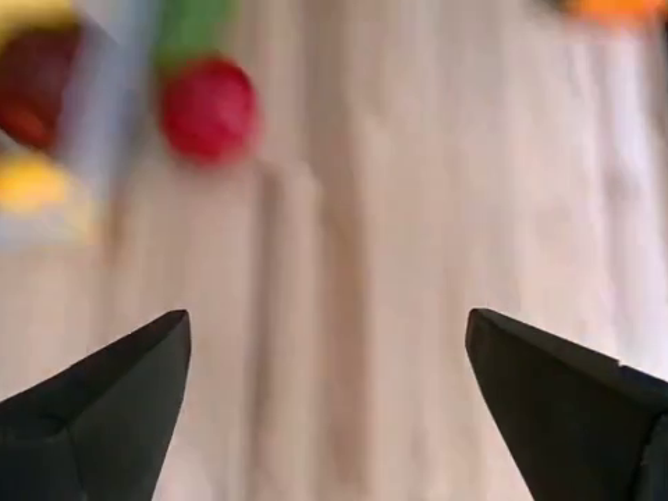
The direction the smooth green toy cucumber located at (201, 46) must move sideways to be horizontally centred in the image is right.
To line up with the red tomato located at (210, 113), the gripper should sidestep left.
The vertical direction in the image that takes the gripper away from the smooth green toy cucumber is down.
